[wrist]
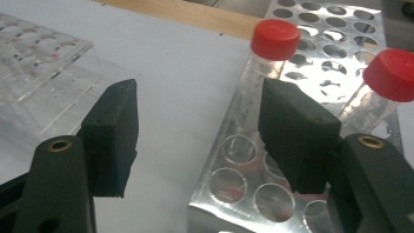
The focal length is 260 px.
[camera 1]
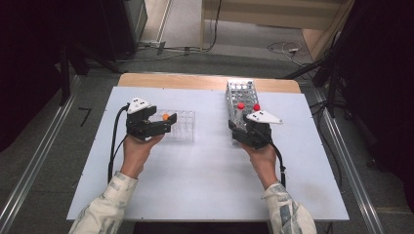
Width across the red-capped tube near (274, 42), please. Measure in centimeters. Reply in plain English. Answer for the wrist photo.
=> My estimate is 2.0 cm.
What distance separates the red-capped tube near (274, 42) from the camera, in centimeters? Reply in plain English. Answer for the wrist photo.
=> 11.4 cm, roughly.
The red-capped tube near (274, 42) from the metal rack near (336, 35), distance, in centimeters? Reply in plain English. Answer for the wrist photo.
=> Close to 14.4 cm.
